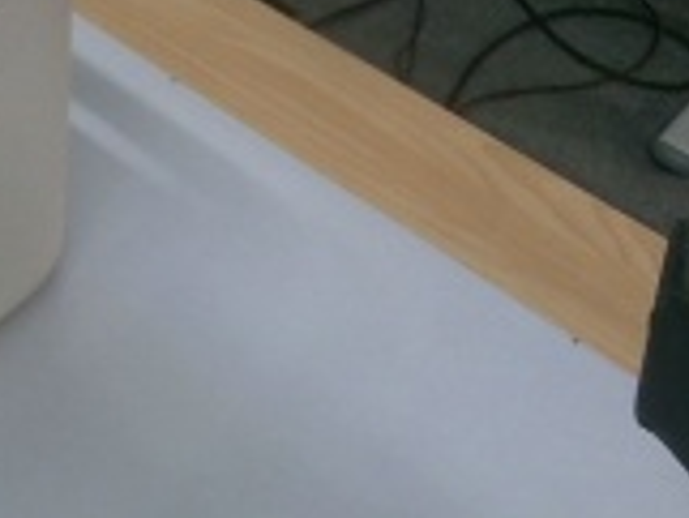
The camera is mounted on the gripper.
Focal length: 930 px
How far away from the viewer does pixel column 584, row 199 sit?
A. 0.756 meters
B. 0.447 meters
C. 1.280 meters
B
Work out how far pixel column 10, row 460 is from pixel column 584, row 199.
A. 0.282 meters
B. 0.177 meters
A
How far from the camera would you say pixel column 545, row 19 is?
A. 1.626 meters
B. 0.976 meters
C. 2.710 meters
A
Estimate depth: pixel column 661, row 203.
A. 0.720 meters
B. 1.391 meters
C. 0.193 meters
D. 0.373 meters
B
